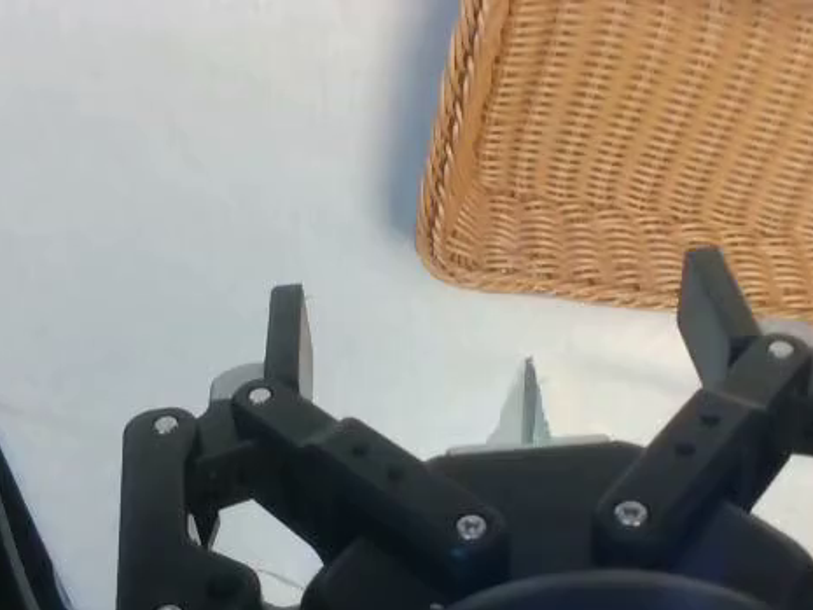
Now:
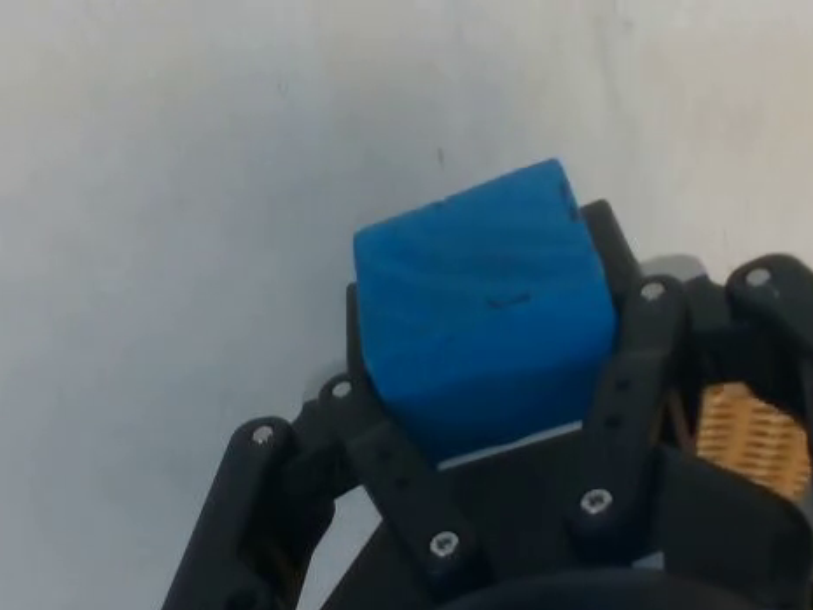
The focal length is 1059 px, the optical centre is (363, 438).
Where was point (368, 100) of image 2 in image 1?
out of view
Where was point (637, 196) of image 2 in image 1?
out of view
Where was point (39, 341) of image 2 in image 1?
out of view
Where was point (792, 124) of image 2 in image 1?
out of view
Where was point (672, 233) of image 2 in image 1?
out of view
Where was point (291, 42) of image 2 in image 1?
out of view
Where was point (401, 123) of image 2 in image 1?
out of view
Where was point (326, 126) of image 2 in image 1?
out of view
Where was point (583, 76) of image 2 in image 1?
out of view
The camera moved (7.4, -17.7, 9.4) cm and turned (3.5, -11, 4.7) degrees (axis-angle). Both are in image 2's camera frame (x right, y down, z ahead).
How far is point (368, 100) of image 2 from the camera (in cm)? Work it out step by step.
Match in image 1: out of view, so can't triangulate
Depth ≈ 34.8 cm
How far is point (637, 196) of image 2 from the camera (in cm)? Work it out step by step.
Match in image 1: out of view, so can't triangulate
Depth ≈ 36.2 cm
